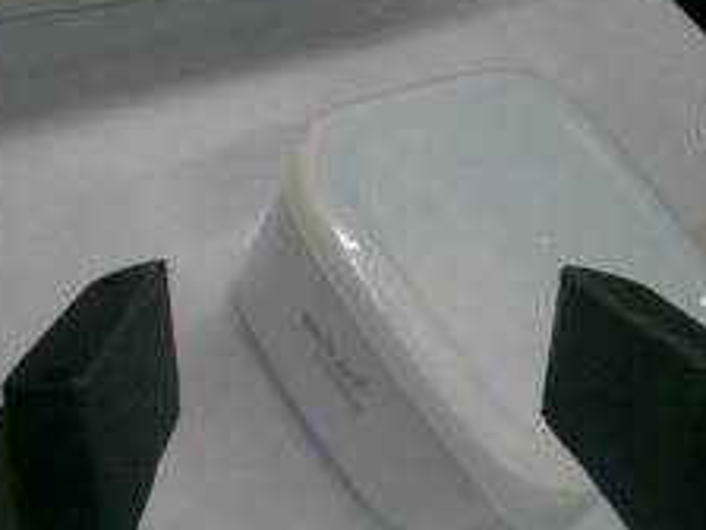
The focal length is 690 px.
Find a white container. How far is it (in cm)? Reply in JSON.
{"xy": [464, 187], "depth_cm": 18.0}
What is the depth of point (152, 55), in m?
0.250
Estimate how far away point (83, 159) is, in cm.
21.7
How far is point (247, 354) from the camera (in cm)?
20.7
